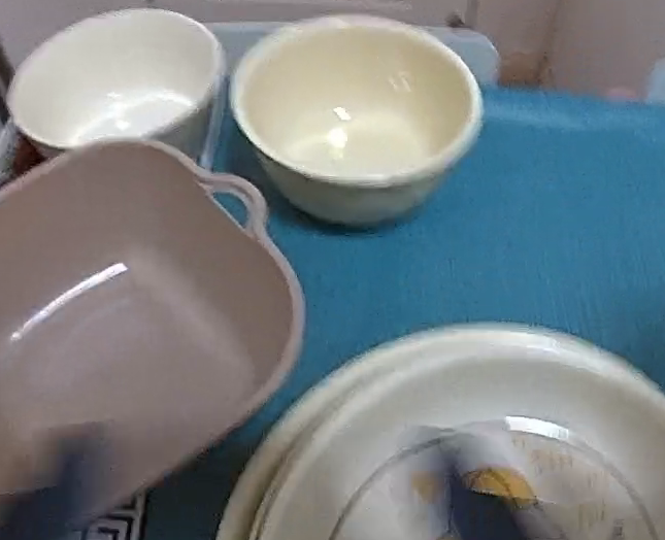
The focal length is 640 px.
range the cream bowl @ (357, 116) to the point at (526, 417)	176 mm
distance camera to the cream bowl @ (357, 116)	326 mm
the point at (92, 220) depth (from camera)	272 mm
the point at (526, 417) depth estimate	230 mm
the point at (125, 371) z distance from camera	260 mm
